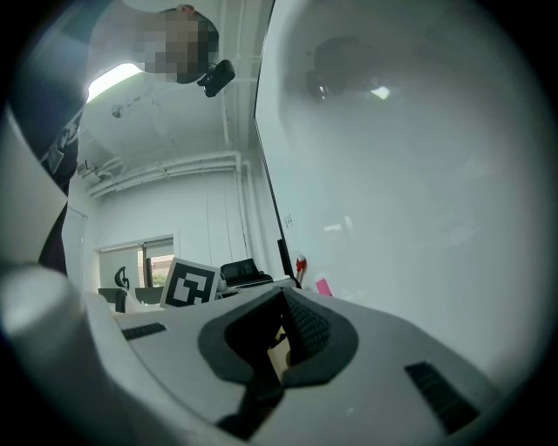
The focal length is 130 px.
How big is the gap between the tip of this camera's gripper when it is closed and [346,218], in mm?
94

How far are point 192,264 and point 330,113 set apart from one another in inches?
9.26

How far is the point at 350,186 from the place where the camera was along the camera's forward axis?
0.114 meters

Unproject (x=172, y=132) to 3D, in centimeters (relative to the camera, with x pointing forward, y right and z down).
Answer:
(169.1, -198.4, -162.0)

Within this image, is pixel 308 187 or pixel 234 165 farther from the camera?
pixel 234 165

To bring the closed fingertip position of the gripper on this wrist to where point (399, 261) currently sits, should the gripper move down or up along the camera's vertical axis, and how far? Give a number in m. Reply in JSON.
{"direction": "up", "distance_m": 0.024}

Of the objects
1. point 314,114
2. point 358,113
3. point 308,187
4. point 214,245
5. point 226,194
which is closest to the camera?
point 358,113

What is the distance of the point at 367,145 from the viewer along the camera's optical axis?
0.086m

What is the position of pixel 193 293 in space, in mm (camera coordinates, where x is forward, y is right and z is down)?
(125, -102, 82)

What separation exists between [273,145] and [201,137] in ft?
8.837

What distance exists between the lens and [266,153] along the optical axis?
38.9 centimetres

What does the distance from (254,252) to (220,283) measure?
1.778 m

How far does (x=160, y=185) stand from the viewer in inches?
73.94

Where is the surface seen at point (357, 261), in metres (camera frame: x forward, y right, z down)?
(0.117, 0.075, 0.039)

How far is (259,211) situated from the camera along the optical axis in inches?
82.73

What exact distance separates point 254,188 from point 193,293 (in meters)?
2.242

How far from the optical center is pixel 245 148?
2.460 meters

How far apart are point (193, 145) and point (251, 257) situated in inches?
95.70

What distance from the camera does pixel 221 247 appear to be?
1.807m

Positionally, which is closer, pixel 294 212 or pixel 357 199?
pixel 357 199

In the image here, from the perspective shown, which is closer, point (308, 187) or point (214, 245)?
point (308, 187)

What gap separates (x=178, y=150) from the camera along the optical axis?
2.044 metres

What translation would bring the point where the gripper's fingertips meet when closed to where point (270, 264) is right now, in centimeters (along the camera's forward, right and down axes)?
(173.6, -15.4, 55.5)

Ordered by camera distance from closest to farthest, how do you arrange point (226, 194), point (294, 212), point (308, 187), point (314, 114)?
point (314, 114)
point (308, 187)
point (294, 212)
point (226, 194)

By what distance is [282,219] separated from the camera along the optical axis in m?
0.332

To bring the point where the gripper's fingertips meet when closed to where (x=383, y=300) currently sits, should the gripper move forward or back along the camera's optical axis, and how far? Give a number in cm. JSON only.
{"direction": "back", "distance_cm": 1.9}

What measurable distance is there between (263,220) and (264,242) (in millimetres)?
348
